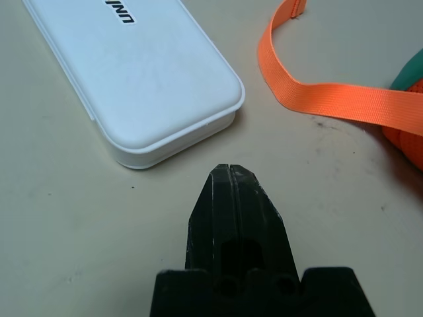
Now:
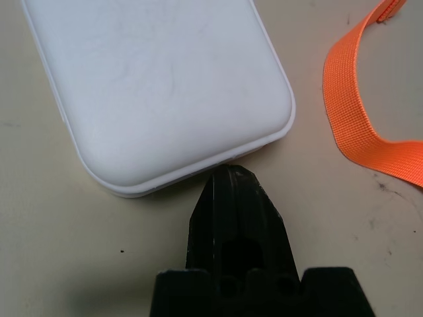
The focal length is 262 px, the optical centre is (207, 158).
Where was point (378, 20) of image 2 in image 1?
[291, 17]
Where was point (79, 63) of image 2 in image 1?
[84, 64]
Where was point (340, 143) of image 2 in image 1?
[281, 101]
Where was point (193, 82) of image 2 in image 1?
[161, 65]
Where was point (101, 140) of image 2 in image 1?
[105, 107]
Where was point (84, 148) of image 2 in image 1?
[95, 115]
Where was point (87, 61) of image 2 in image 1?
[89, 62]
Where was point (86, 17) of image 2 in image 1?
[84, 37]
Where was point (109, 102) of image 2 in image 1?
[107, 84]
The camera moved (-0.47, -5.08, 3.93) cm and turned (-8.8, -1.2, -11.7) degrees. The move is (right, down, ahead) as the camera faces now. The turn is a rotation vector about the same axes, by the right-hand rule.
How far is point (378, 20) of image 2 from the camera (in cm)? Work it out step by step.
Same point in image 1: (291, 17)
Lens distortion: small
Corrected for the turn = (291, 17) rotated by (8.8, 1.2, 11.7) degrees = (340, -17)
Parallax in x = 340 - 378 = -38 px
Pixels from centre = 340 - 207 = 133 px
Depth = (focal length * move right - pixels from centre * move ahead) / parallax = (262 * (-0.47) - 133 * 3.93) / (-38) = (-123.14 - 522.69) / (-38) = -645.83 / (-38) = 17.0 cm
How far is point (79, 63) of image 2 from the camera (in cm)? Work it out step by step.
Same point in image 1: (84, 64)
Lens distortion: small
Corrected for the turn = (84, 64) rotated by (8.8, 1.2, 11.7) degrees = (109, -8)
Parallax in y = -8 - 63 = -71 px
Pixels from centre = -8 - 158 = -166 px
Depth = (focal length * move down - pixels from centre * move ahead) / parallax = (262 * (-5.08) - (-166) * 3.93) / (-71) = (-1330.96 - (-652.38)) / (-71) = -678.58 / (-71) = 9.6 cm
